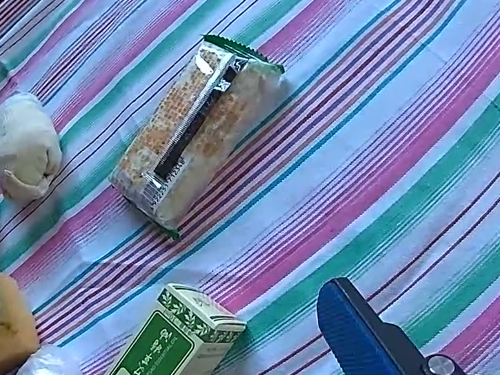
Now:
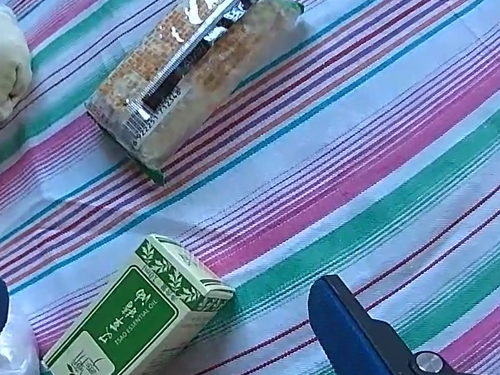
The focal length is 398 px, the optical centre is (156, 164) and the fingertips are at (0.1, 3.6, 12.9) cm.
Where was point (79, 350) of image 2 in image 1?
out of view
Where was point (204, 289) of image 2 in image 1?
[214, 323]
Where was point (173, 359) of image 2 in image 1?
out of view
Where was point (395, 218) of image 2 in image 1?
[378, 245]
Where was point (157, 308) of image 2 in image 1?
[178, 343]
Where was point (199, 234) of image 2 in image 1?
[213, 279]
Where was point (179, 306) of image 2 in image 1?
[195, 340]
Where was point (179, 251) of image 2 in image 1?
[193, 295]
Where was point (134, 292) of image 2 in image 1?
[159, 332]
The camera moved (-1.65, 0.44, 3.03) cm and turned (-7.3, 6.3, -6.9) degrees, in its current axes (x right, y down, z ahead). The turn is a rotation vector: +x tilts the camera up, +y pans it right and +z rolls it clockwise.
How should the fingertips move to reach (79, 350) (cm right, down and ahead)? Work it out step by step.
Same point in image 1: out of view, so can't triangulate
Depth ≈ 13.5 cm
Right of the camera ≈ -2.9 cm
Down from the camera ≈ 7.0 cm
Offset = (right, down, depth) - fingertips = (-2.9, 7.0, 13.5) - (0.1, 3.6, 12.9) = (-3.0, 3.4, 0.6) cm
Between the fingers? no
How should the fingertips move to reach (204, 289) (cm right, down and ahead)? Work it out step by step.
Same point in image 1: (214, 323)
Lens distortion: noticeable, but triangulation still works here
Corrected for the turn = (214, 323) rotated by (7.3, -6.3, 6.9) degrees = (153, 269)
Shift in x = 153 - 204 = -51 px
Pixels from centre = 153 - 156 = -3 px
Depth = (focal length × move right - pixels from centre × move ahead) / shift = (398 × (-1.65) - (-3) × 3.03) / (-51) = (-656.7 - (-9.09)) / (-51) = -647.61 / (-51) = 12.7 cm
Right of the camera ≈ 1.6 cm
Down from the camera ≈ 4.2 cm
Offset = (right, down, depth) - fingertips = (1.6, 4.2, 12.7) - (0.1, 3.6, 12.9) = (1.5, 0.6, -0.2) cm
Between the fingers? yes
